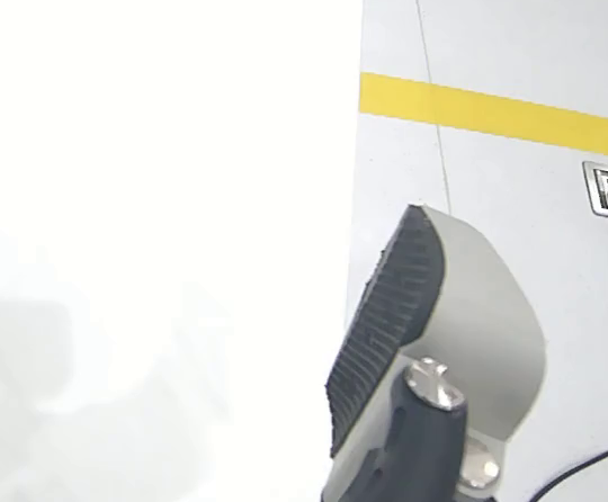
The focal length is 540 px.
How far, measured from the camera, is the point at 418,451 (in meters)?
0.078

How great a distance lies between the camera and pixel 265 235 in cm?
25.0

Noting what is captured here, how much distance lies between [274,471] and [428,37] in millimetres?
1157

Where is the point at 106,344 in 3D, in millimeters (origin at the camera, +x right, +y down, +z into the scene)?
(-77, 40, 211)

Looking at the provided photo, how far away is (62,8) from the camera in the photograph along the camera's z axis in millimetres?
247

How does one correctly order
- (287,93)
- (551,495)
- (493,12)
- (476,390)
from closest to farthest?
1. (476,390)
2. (287,93)
3. (551,495)
4. (493,12)

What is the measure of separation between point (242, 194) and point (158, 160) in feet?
0.137

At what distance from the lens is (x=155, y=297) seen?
22.3 cm

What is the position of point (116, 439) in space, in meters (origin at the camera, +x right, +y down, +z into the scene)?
(-0.070, 0.073, 0.203)

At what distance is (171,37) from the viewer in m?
0.265

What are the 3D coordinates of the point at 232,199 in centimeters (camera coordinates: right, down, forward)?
(-3.2, -2.1, 24.9)

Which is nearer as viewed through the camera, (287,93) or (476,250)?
(476,250)

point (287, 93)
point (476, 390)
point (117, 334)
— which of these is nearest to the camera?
point (476, 390)

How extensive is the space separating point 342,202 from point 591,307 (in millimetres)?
977

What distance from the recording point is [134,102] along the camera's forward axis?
24.6cm

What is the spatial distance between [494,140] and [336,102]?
38.07 inches

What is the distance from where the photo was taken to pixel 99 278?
0.712ft

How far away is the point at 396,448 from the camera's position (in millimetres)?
78

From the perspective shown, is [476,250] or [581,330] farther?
[581,330]

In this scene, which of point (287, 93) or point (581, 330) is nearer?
point (287, 93)

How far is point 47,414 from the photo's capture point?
7.72 inches

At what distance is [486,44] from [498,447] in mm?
1314

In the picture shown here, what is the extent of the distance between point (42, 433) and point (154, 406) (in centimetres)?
4.3
